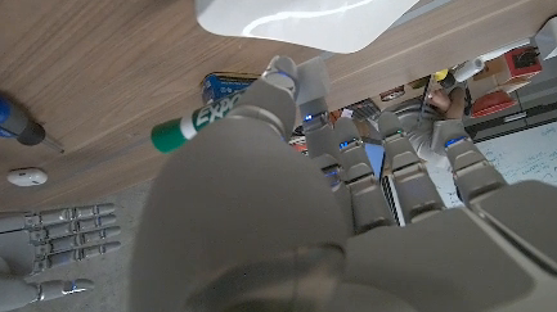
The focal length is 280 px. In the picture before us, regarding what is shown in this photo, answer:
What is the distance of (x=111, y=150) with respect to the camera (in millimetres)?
587

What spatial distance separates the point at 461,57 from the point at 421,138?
1.096 metres

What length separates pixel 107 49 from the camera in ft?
0.952

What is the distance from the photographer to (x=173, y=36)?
0.289 meters

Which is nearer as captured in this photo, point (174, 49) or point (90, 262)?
point (174, 49)

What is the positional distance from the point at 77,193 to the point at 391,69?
899 mm

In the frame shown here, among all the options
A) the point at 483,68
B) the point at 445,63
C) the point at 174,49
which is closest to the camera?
the point at 174,49

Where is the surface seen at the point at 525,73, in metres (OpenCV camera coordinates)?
(0.848, -0.260, 0.886)

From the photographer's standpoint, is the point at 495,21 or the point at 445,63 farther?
the point at 445,63

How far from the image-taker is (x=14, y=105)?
1.098 ft

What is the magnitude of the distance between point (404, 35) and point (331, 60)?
0.343 ft

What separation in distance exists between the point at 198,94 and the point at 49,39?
180 mm

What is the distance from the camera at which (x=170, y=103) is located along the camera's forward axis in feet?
1.426

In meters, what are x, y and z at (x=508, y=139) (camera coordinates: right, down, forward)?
(1.440, -0.096, 1.626)

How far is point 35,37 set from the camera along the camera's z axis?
0.848 feet

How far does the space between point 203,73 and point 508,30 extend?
479mm

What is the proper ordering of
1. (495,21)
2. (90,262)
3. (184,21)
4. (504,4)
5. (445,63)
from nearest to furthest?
(184,21) → (504,4) → (495,21) → (445,63) → (90,262)

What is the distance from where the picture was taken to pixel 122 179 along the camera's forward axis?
85.7 cm

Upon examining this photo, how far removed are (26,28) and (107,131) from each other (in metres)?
0.256

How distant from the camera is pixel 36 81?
0.318 metres

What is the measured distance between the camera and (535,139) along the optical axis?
1.554 m

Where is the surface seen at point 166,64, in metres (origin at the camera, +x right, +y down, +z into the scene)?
(-0.122, -0.094, 0.335)

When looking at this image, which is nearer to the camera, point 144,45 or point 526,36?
point 144,45
